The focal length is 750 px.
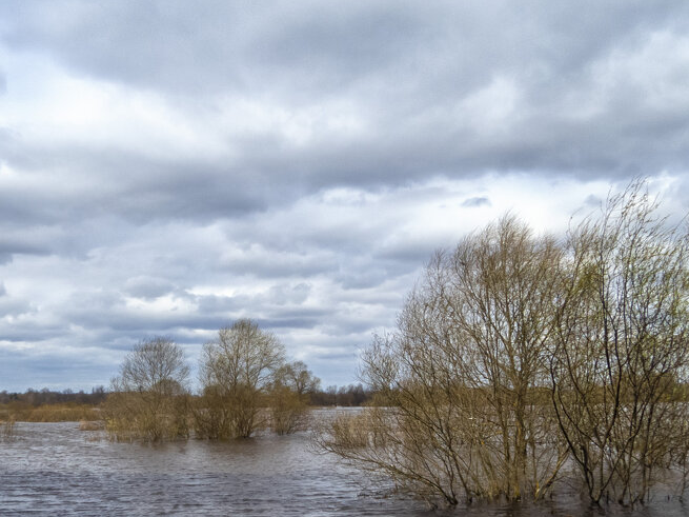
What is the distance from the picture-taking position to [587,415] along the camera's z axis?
71.3 feet

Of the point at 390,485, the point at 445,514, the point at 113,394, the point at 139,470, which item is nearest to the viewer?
the point at 445,514

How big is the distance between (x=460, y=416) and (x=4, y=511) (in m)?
13.9

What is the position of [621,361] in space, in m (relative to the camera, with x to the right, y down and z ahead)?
(7.30, 2.77, 21.40)

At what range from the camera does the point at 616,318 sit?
70.5 ft

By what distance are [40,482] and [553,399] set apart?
66.2 feet

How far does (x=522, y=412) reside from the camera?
2215cm

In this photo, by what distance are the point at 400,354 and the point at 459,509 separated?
4.78 metres

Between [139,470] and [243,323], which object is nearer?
[139,470]

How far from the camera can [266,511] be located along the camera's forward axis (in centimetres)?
2270

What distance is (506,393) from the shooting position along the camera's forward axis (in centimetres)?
2232

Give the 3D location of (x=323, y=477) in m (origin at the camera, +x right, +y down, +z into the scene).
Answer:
(-0.95, 9.17, 31.77)

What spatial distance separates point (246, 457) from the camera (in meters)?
42.2

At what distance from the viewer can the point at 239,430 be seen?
5794 cm

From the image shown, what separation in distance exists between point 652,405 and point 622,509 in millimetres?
3219

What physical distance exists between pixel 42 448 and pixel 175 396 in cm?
1298

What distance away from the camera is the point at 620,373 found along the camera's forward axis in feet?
69.7

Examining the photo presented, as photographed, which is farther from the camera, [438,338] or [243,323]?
[243,323]

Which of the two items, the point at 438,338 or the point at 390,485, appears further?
the point at 390,485

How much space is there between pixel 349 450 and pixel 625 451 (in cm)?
810

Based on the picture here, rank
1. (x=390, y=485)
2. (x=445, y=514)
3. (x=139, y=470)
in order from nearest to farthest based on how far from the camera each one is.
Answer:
(x=445, y=514) < (x=390, y=485) < (x=139, y=470)

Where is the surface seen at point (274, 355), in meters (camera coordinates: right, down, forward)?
(-6.04, 8.18, 63.40)

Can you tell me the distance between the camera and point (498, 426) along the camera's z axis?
73.7 ft
